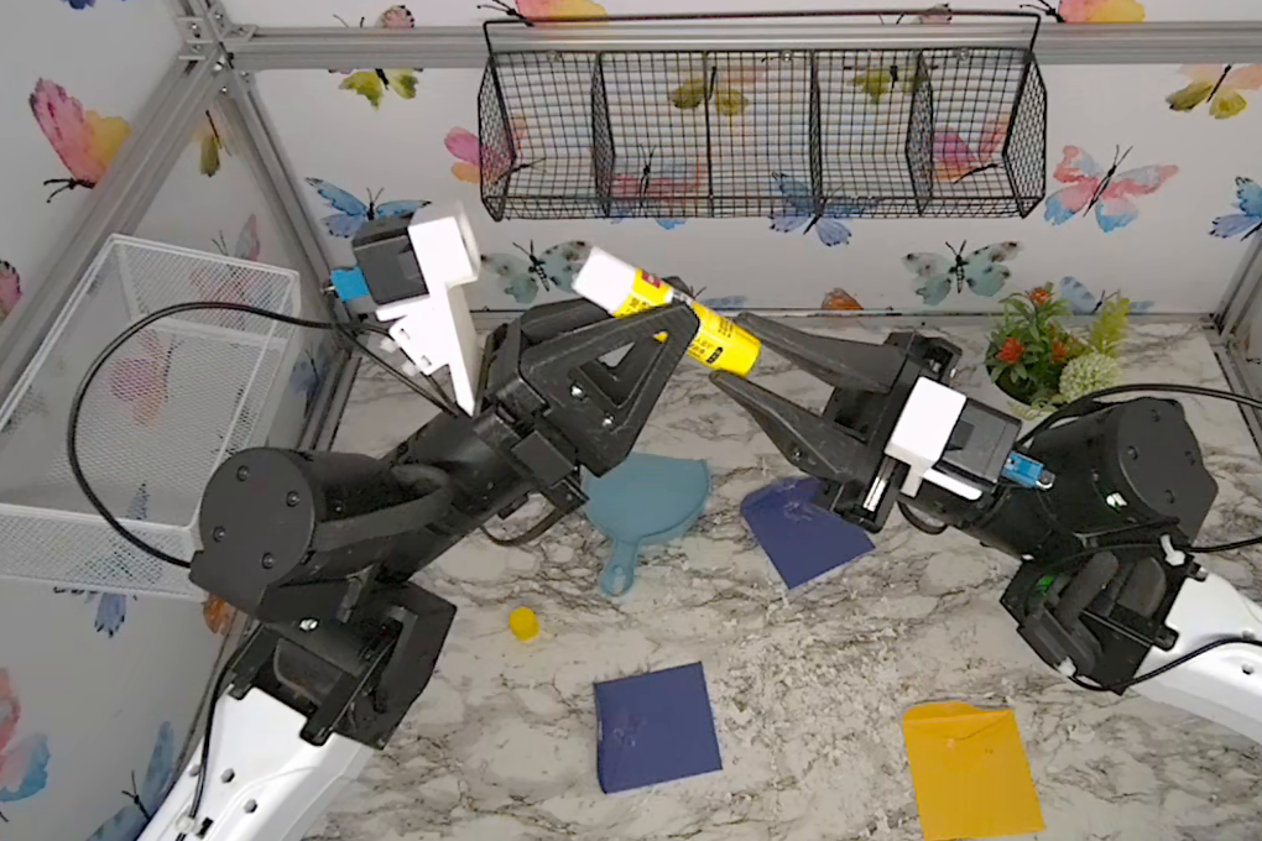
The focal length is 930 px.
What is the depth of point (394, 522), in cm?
38.6
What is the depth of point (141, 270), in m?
0.774
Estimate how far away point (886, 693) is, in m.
0.920
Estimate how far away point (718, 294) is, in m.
1.262
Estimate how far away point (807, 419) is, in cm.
43.9
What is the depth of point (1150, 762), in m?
0.877
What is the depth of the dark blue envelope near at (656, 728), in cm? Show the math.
Edges: (597, 739), (714, 716)
Real span ≈ 11.3 cm
Span in the image = sqrt((714 - 597)^2 + (739 - 716)^2) = 119 px
Depth = focal length * real span / span in the image = 930 * 11.3 / 119 = 88.3 cm
